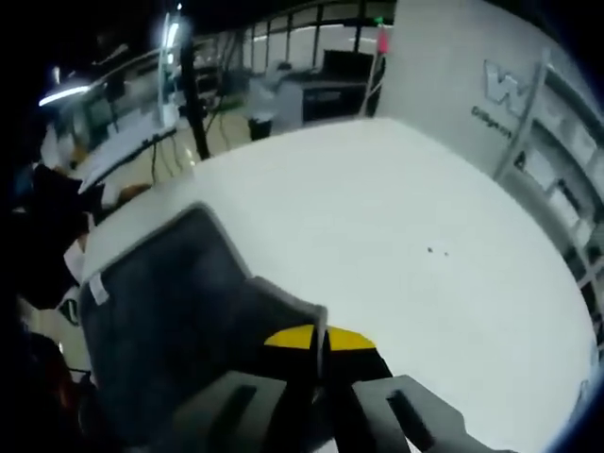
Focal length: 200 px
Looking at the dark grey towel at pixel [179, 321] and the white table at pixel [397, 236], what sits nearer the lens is the dark grey towel.
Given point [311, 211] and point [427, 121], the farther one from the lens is point [427, 121].
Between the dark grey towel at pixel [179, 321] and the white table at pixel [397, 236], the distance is 13.1 inches.
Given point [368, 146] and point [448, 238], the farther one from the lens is point [368, 146].
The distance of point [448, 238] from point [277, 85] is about 84.8 inches.
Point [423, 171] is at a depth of 17.9 inches.
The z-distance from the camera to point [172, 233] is 10.1 inches.
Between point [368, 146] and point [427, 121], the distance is 83.8 inches.
